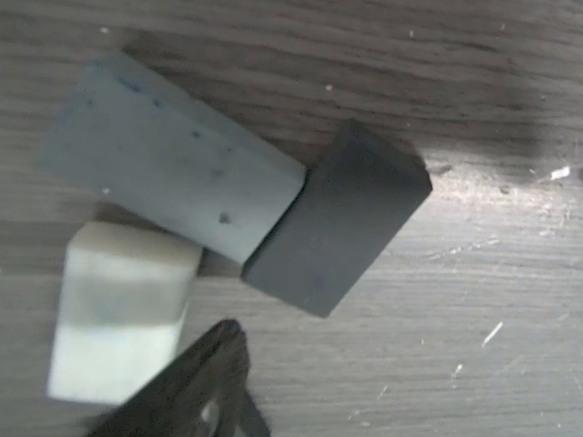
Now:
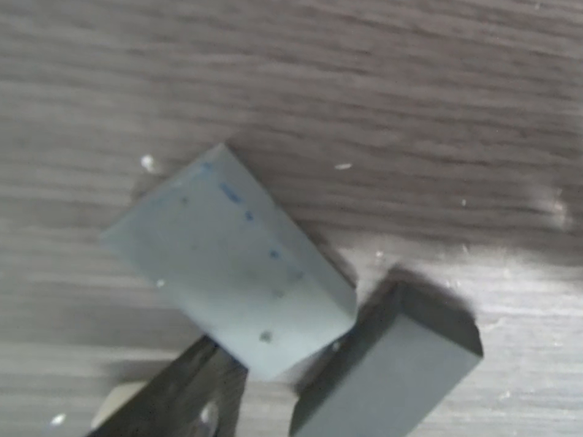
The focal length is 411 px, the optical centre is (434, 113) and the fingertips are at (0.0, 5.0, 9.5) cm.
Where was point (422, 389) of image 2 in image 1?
[374, 223]
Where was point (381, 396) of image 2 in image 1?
[331, 229]
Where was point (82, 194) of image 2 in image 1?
[11, 2]
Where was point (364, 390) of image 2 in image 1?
[315, 222]
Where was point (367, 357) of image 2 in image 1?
[315, 187]
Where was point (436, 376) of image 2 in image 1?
[386, 207]
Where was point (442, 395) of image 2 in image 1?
[394, 231]
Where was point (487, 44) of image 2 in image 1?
out of view
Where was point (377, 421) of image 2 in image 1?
[329, 259]
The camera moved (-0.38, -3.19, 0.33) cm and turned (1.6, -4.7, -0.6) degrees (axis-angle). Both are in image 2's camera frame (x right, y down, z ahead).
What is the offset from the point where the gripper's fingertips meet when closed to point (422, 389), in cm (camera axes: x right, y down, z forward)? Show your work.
Same point in image 1: (374, 223)
Lens distortion: small
With the camera's turn undone = (374, 223) rotated by (-1.6, 4.7, 0.6) degrees = (407, 234)
Parallax in y = 234 - 389 = -155 px
Pixels from centre = 234 - 113 = 121 px
Depth = (focal length * move down - pixels from centre * move ahead) / parallax = (411 * (-3.19) - 121 * 0.33) / (-155) = (-1311.09 - 39.93) / (-155) = -1351.02 / (-155) = 8.7 cm
Right of the camera: about -0.2 cm
Down from the camera: about 5.5 cm
Offset = (right, down, depth) - fingertips = (-0.2, 5.5, 8.7) - (0.0, 5.0, 9.5) = (-0.2, 0.5, -0.8) cm
Between the fingers? yes
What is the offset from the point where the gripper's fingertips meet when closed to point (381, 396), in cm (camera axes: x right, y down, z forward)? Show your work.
Same point in image 1: (331, 229)
Lens distortion: small
With the camera's turn undone = (331, 229) rotated by (-1.6, 4.7, 0.6) degrees = (364, 238)
Parallax in y = 238 - 396 = -158 px
Pixels from centre = 238 - 113 = 125 px
Depth = (focal length * move down - pixels from centre * move ahead) / parallax = (411 * (-3.19) - 125 * 0.33) / (-158) = (-1311.09 - 41.25) / (-158) = -1352.34 / (-158) = 8.6 cm
Right of the camera: about -1.1 cm
Down from the camera: about 5.5 cm
Offset = (right, down, depth) - fingertips = (-1.1, 5.5, 8.6) - (0.0, 5.0, 9.5) = (-1.1, 0.5, -0.9) cm
Between the fingers? yes
